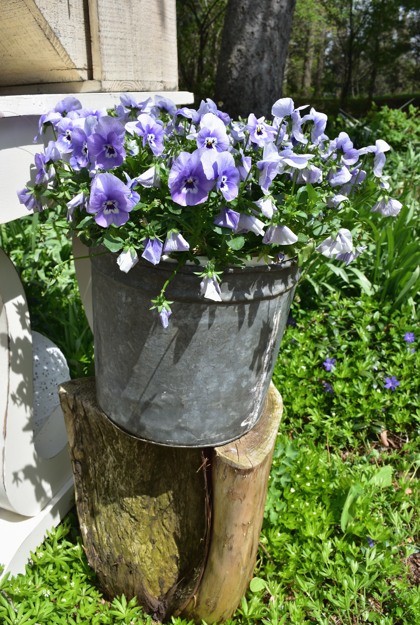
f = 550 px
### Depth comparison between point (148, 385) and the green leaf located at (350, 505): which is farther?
The green leaf located at (350, 505)

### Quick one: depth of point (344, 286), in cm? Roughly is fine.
149 centimetres

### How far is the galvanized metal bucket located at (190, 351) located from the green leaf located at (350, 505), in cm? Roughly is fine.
52 centimetres

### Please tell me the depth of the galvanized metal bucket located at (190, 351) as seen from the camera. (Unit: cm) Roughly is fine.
67 centimetres

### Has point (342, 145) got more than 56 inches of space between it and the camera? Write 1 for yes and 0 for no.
0

